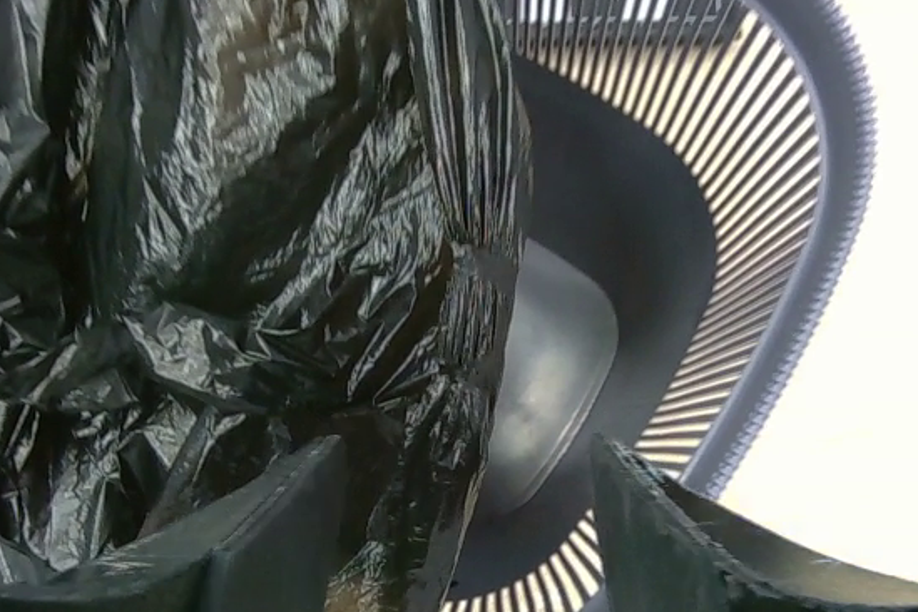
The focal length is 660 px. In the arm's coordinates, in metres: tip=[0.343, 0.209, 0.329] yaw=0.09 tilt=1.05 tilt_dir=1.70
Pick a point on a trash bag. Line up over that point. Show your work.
Trash bag: at (226, 189)
Going straight down, the gripper lands at: (471, 455)
Offset right in the image ≈ -0.056 m
Offset up in the image ≈ 0.059 m
Image right, in the arm's axes = (cos(yaw), sin(yaw)) = (cos(0.09), sin(0.09)) = (0.996, 0.090)
Image up, in the arm's axes = (-sin(yaw), cos(yaw)) = (-0.090, 0.996)
Move = offset right × image right + offset up × image up = -0.056 × (0.996, 0.090) + 0.059 × (-0.090, 0.996) = (-0.061, 0.054) m
New position = tip + move = (0.343, 0.209) + (-0.061, 0.054) = (0.282, 0.263) m
Length of the move = √((-0.061)² + 0.054²) = 0.081 m
Lined up before moving (within 0.02 m)? 0.081 ≥ 0.02, so no
